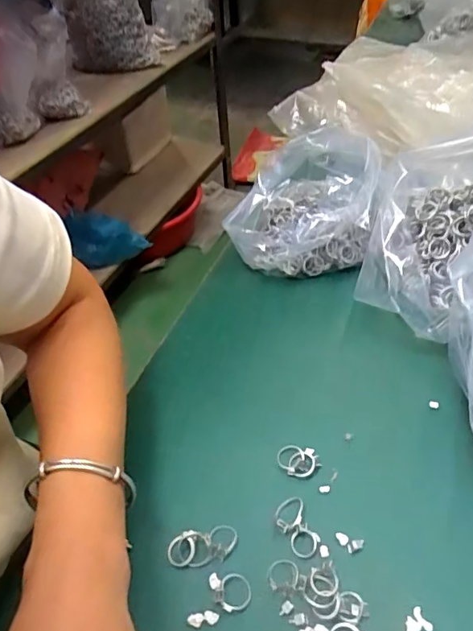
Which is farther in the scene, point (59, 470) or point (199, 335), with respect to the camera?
point (199, 335)

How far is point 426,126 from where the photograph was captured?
2.068 ft

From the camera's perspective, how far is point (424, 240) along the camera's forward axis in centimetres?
48.5

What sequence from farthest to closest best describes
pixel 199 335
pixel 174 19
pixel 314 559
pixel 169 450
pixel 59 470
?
pixel 174 19 > pixel 199 335 > pixel 169 450 > pixel 314 559 > pixel 59 470

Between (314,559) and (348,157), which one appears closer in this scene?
(314,559)

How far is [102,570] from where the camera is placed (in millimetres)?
245

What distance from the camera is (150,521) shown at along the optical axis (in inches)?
13.82

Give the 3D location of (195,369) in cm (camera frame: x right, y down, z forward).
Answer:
(-3.7, 4.9, 45.0)

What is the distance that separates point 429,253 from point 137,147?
3.940 feet

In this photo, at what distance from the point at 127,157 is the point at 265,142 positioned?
67.8cm

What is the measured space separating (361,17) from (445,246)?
43.89 inches

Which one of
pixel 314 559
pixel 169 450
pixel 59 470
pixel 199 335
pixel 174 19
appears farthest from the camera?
pixel 174 19

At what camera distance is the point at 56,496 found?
26.7 centimetres

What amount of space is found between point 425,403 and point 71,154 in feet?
4.882

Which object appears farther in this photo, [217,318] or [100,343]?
[217,318]

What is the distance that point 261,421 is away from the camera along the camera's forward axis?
1.330 ft

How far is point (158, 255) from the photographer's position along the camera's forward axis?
165.9cm

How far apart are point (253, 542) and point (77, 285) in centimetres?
21.5

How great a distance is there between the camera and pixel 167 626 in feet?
0.984

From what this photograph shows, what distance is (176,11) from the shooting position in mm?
1374

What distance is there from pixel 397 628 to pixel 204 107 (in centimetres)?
220.7

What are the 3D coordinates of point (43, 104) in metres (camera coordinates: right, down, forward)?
(-0.423, -0.462, 1.073)

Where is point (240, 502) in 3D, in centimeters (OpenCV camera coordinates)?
(0.3, 13.1, 34.8)
